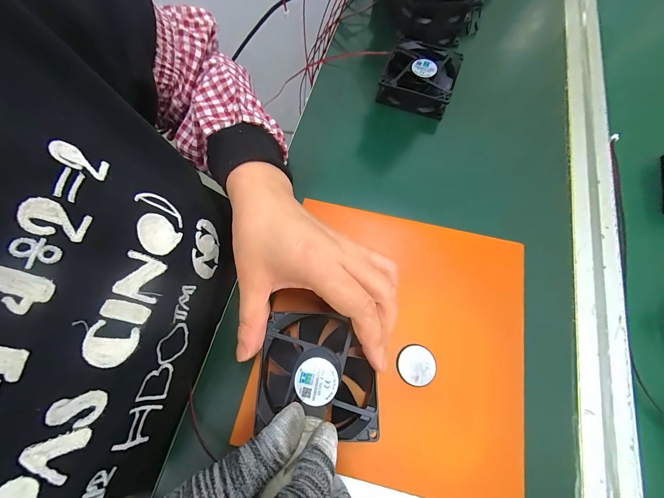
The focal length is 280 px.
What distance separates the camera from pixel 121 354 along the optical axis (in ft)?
0.515

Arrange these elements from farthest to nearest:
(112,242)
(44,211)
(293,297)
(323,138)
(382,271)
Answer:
(323,138) → (293,297) → (382,271) → (112,242) → (44,211)

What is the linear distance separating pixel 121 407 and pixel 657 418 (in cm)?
39.3

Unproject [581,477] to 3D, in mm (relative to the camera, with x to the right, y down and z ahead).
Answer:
(183, 168, 207)

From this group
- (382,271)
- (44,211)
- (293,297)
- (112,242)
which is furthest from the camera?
(293,297)

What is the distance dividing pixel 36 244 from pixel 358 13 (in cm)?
46.2

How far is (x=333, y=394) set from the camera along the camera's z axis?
18.1 cm

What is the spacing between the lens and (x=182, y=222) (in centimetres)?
19.5

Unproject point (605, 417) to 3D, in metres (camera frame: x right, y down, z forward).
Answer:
(0.215, 0.132, 0.222)

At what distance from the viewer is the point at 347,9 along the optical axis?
1.323 ft

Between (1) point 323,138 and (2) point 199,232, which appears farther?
(1) point 323,138

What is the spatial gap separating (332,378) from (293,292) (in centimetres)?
7.4

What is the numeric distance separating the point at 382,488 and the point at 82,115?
300mm

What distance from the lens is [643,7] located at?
0.440 metres

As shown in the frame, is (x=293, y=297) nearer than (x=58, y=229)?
No

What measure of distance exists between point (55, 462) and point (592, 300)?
386 millimetres

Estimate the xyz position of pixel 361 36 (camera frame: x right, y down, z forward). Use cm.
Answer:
(4.3, -30.5, 40.7)

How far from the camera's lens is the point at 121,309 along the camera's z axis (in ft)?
0.526

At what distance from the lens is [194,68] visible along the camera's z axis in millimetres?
259

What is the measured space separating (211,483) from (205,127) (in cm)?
23.9

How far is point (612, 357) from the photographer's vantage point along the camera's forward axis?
0.235 meters

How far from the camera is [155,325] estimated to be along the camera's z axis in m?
0.172

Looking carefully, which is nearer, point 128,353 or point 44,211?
point 44,211
